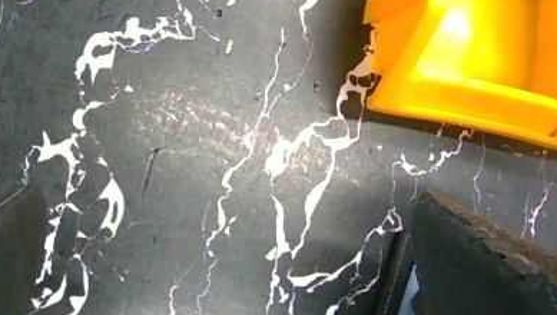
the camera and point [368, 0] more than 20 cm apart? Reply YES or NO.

YES

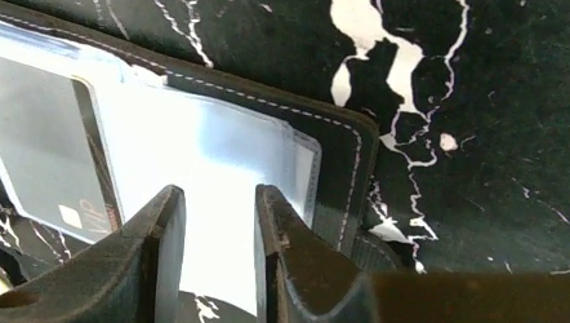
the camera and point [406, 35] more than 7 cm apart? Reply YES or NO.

YES

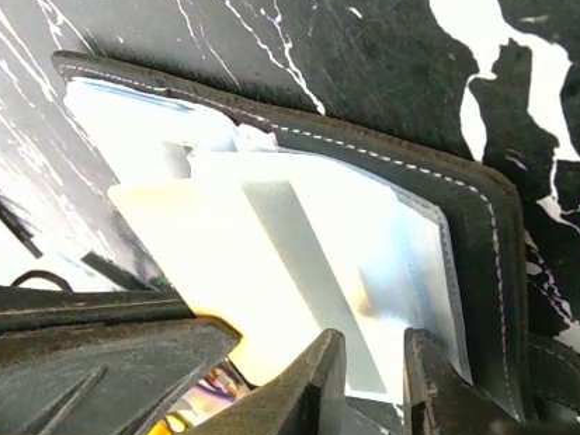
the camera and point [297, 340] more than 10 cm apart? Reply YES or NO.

YES

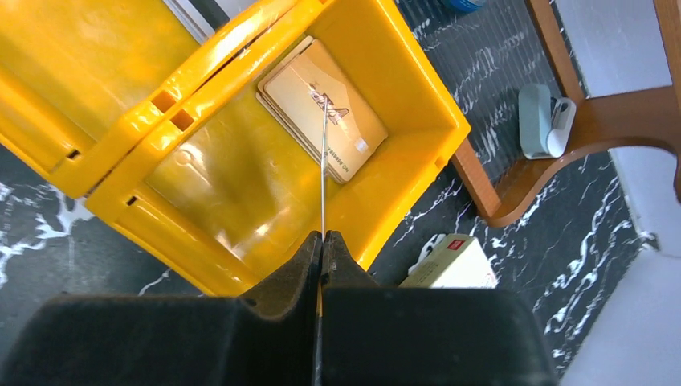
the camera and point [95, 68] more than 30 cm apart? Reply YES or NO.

NO

